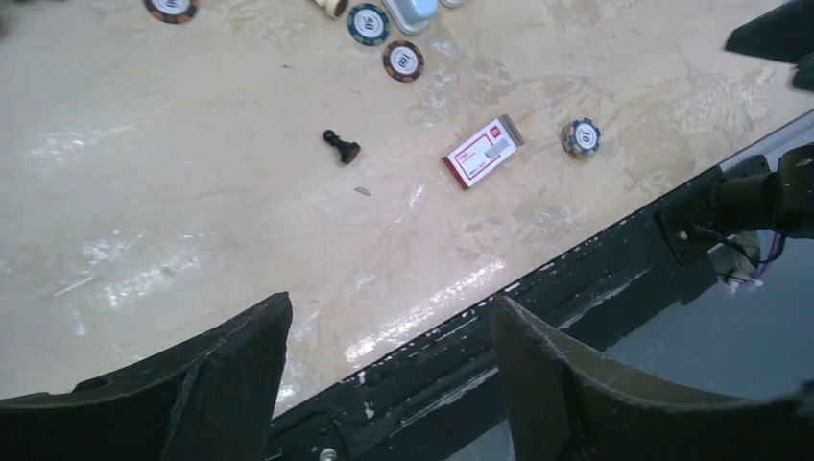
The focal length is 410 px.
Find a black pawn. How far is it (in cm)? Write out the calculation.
Pixel: (348, 149)
Edges: (327, 130), (354, 157)
Size in the image = sqrt((354 - 327)**2 + (157 - 130)**2) = 38 px
Actual size ~ 3.4 cm
Distance from the camera = focal length * actual size / size in the image = 410 * 3.4 / 38 = 36.7 cm
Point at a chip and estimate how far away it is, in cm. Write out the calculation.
Pixel: (402, 60)
Edges: (403, 40), (403, 82)
Size in the image = 82 - 40 = 42 px
Actual size ~ 4.0 cm
Distance from the camera = focal length * actual size / size in the image = 410 * 4.0 / 42 = 39.0 cm
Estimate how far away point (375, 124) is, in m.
0.376
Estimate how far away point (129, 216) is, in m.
0.310
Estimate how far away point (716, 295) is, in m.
0.489
